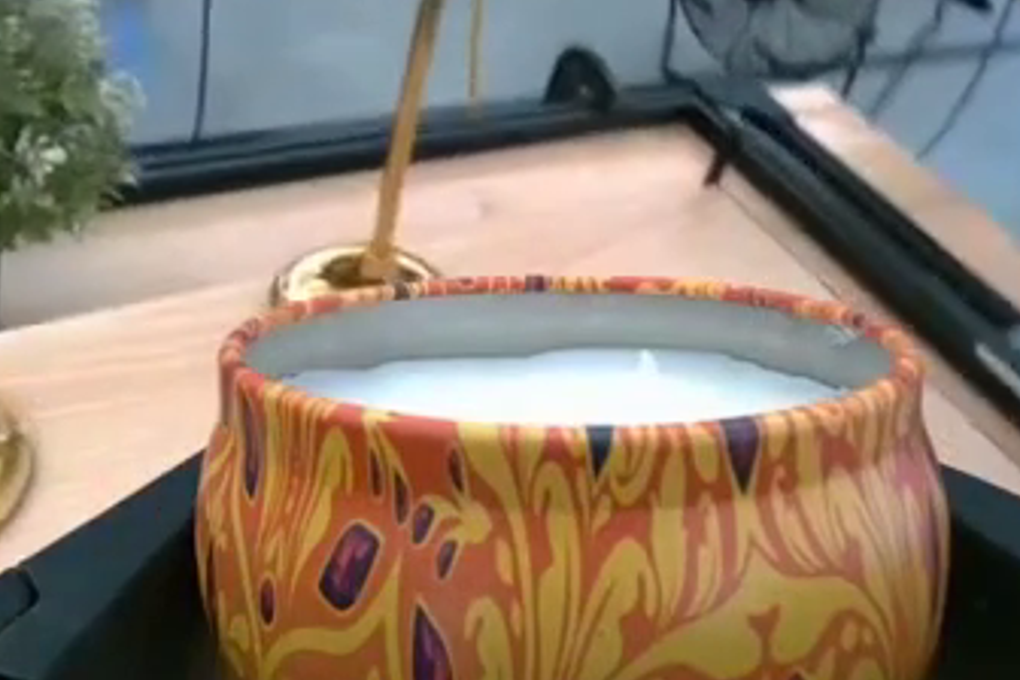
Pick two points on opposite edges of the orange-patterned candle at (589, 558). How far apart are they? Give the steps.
Actual size ≈ 5.7 cm
Edges: (198, 538), (944, 578)
Size in pixels = √((944 - 198)² + (578 - 538)²) = 747 px
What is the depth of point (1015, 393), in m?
0.574
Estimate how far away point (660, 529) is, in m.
0.062
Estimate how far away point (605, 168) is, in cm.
69.8
